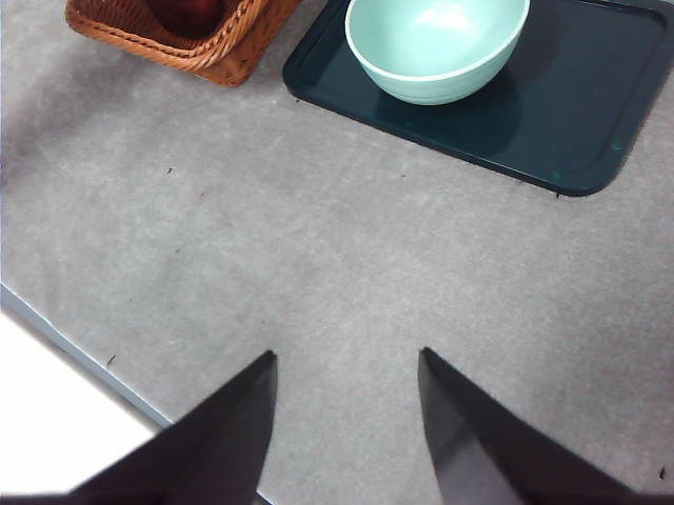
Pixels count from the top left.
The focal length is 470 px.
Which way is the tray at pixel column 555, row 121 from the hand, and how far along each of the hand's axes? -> Right by 142 millimeters, up by 37 millimeters, forward by 230 millimeters
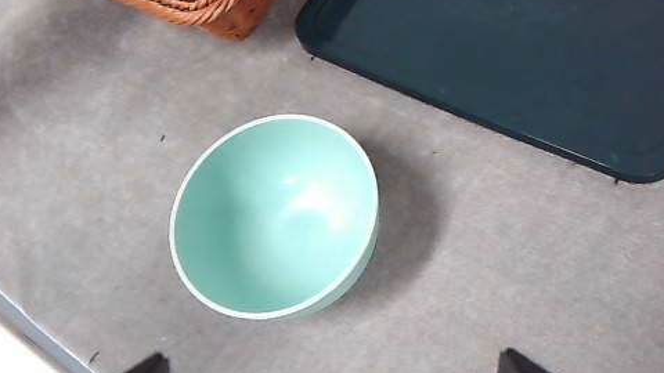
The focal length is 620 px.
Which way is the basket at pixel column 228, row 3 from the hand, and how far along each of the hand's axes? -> Left by 67 millimeters, up by 58 millimeters, forward by 323 millimeters
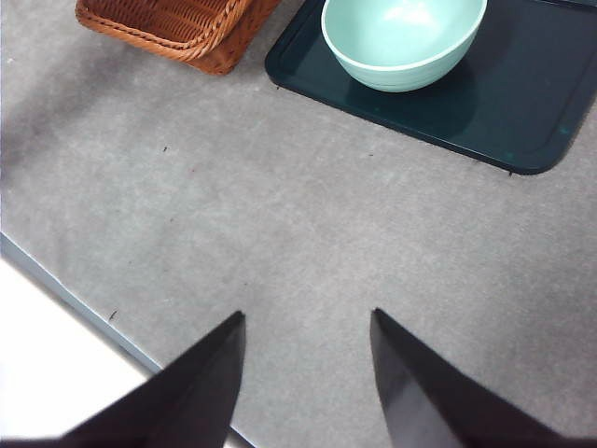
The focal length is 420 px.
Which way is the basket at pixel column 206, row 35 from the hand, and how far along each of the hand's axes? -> Left by 84 millimeters, up by 91 millimeters, forward by 284 millimeters
